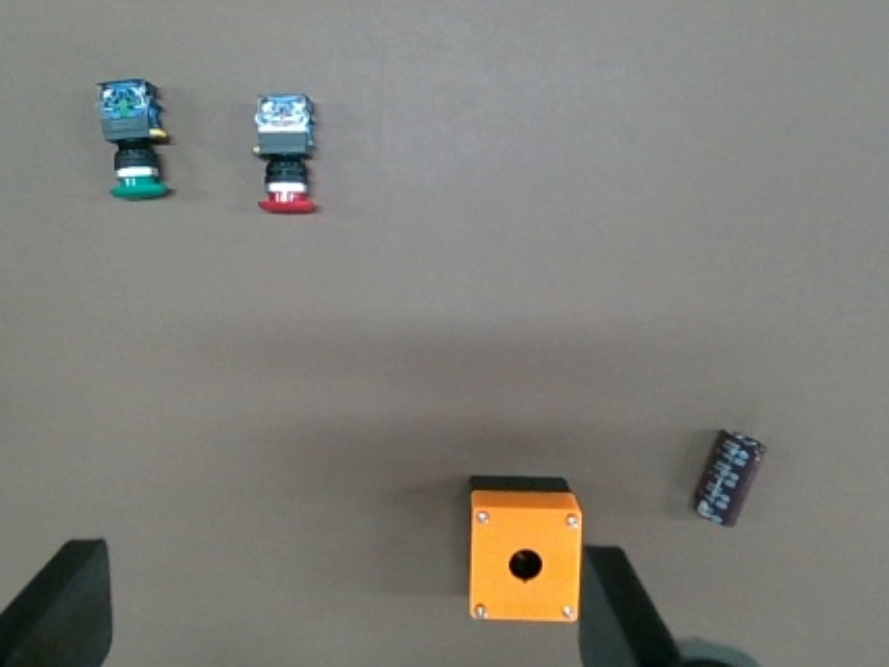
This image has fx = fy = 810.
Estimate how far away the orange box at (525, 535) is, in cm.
54.6
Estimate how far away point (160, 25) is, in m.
0.568
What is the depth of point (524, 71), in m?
0.561
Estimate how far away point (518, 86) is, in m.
0.563
